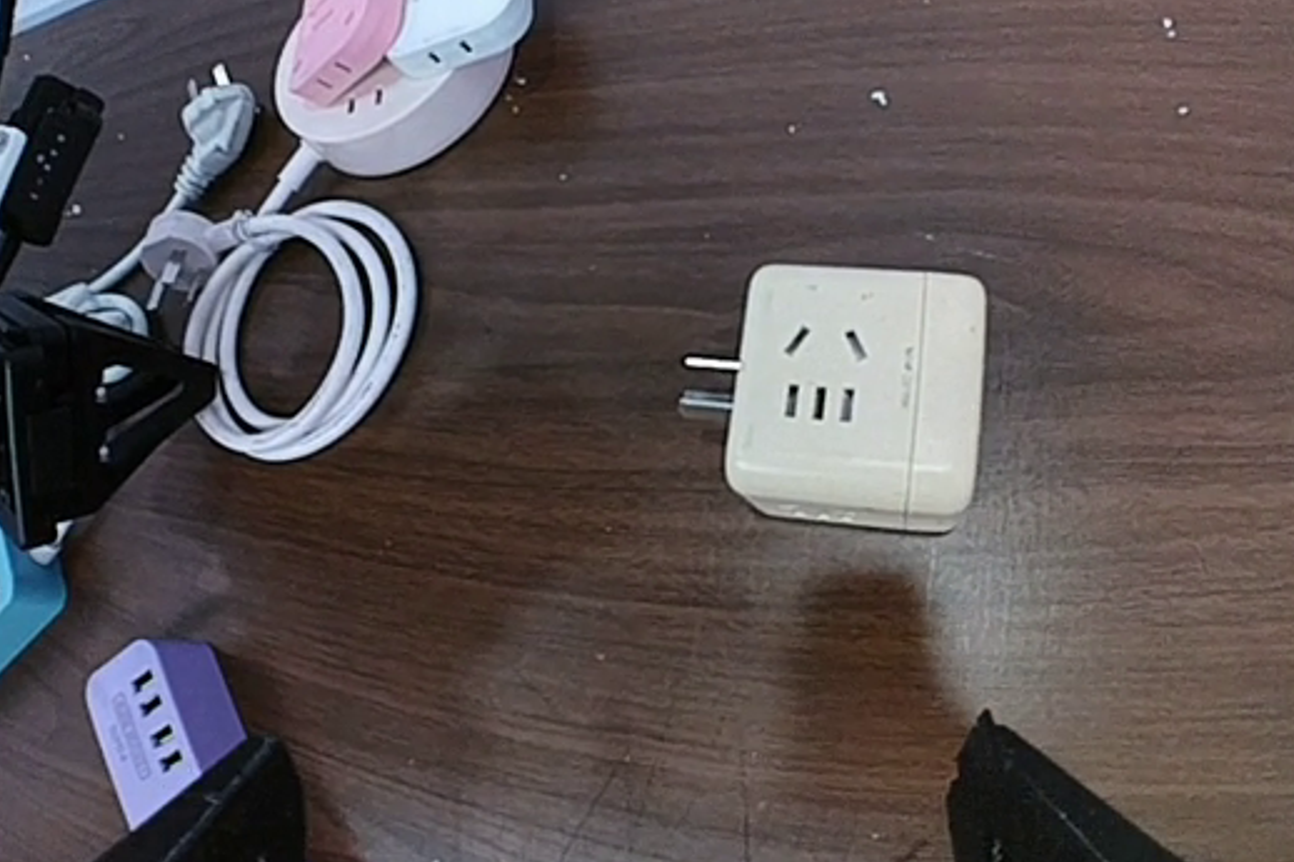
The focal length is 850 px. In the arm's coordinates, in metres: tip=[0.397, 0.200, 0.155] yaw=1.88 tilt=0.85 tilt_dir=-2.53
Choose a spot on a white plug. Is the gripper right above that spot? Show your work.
White plug: pixel (860, 368)
Going straight down, the gripper lands at: (793, 714)
Gap right in the image: about 0.029 m
Gap up in the image: about 0.078 m
Image right, in the arm's axes = (cos(yaw), sin(yaw)) = (cos(1.88), sin(1.88)) = (-0.304, 0.953)
Image up, in the arm's axes = (-sin(yaw), cos(yaw)) = (-0.953, -0.304)
Move = gap right * image right + gap up * image up = 0.029 * (-0.304, 0.953) + 0.078 * (-0.953, -0.304) = (-0.083, 0.004) m
New position = tip + move = (0.397, 0.200) + (-0.083, 0.004) = (0.314, 0.204) m
Distance to move = sqrt((-0.083)^2 + 0.004^2) = 0.083 m
Lined up (within 0.02 m)? 0.083 >= 0.02, so no
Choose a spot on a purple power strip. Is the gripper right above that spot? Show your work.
Purple power strip: pixel (161, 705)
Going straight down, the gripper lands at: (793, 714)
Gap right in the image: about -0.210 m
Gap up in the image: about -0.007 m
Image right, in the arm's axes = (cos(yaw), sin(yaw)) = (cos(1.88), sin(1.88)) = (-0.304, 0.953)
Image up, in the arm's axes = (-sin(yaw), cos(yaw)) = (-0.953, -0.304)
Move = gap right * image right + gap up * image up = -0.210 * (-0.304, 0.953) + (-0.007) * (-0.953, -0.304) = (0.071, -0.198) m
New position = tip + move = (0.397, 0.200) + (0.071, -0.198) = (0.468, 0.002) m
Distance to move = sqrt(0.071^2 + (-0.198)^2) = 0.210 m
Lined up (within 0.02 m)? 0.210 >= 0.02, so no
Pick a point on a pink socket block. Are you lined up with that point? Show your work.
Pink socket block: pixel (355, 1)
Going straight down, the gripper lands at: (793, 714)
Gap right in the image: about -0.122 m
Gap up in the image: about 0.235 m
Image right, in the arm's axes = (cos(yaw), sin(yaw)) = (cos(1.88), sin(1.88)) = (-0.304, 0.953)
Image up, in the arm's axes = (-sin(yaw), cos(yaw)) = (-0.953, -0.304)
Move = gap right * image right + gap up * image up = -0.122 * (-0.304, 0.953) + 0.235 * (-0.953, -0.304) = (-0.187, -0.188) m
New position = tip + move = (0.397, 0.200) + (-0.187, -0.188) = (0.210, 0.012) m
Distance to move = sqrt((-0.187)^2 + (-0.188)^2) = 0.265 m
Lined up (within 0.02 m)? 0.265 >= 0.02, so no
